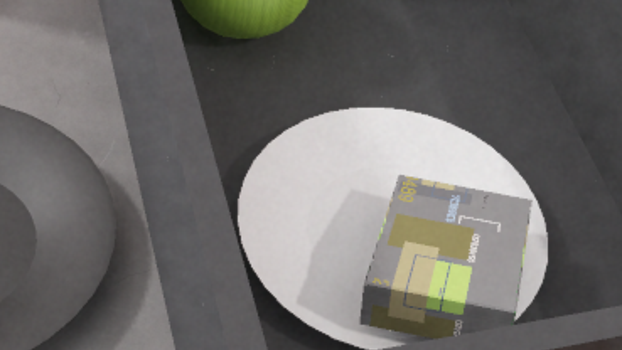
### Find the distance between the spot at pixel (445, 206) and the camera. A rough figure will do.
The depth is 523 millimetres.

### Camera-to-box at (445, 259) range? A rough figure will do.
I'd estimate 491 millimetres.

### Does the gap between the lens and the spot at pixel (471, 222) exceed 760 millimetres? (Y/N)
N

